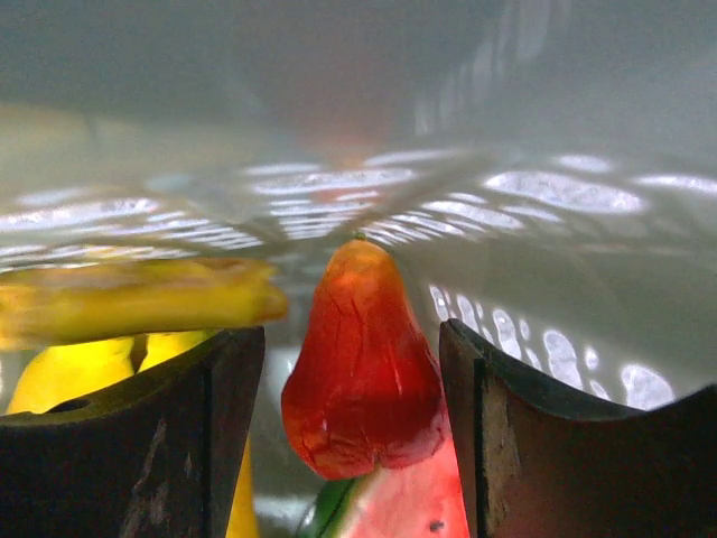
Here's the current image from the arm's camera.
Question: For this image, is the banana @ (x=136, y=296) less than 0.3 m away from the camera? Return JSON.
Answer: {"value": true}

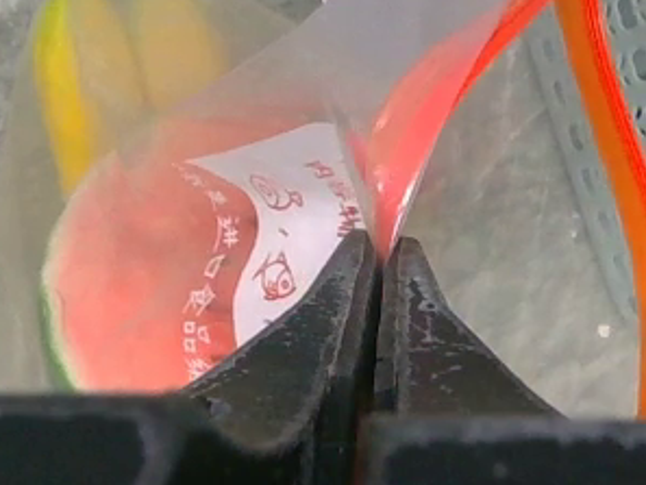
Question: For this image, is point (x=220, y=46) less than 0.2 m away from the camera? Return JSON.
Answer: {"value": false}

